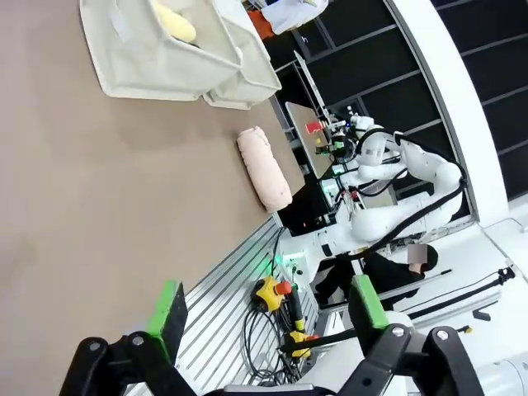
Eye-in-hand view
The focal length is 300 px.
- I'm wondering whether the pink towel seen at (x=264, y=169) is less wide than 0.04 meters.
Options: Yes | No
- No
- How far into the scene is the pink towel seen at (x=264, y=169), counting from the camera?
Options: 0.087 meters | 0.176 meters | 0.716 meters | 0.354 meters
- 0.716 meters
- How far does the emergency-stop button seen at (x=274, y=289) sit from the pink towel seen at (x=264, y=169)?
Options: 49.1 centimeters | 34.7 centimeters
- 34.7 centimeters
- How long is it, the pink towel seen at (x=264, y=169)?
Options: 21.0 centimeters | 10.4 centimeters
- 21.0 centimeters
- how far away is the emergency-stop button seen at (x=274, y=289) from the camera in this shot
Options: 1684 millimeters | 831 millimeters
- 831 millimeters
